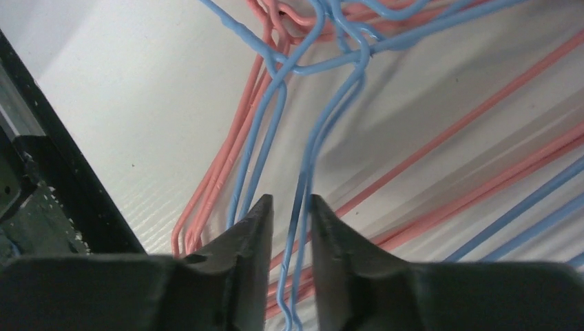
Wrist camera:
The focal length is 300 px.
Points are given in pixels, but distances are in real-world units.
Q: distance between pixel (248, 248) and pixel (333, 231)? 0.029 metres
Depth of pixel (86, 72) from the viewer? 0.208 metres
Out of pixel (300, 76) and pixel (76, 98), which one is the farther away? pixel (76, 98)
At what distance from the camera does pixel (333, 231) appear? 0.095 metres
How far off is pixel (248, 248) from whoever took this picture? 0.081 metres
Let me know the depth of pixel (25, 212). 0.233 metres
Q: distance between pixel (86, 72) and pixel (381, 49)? 0.200 metres
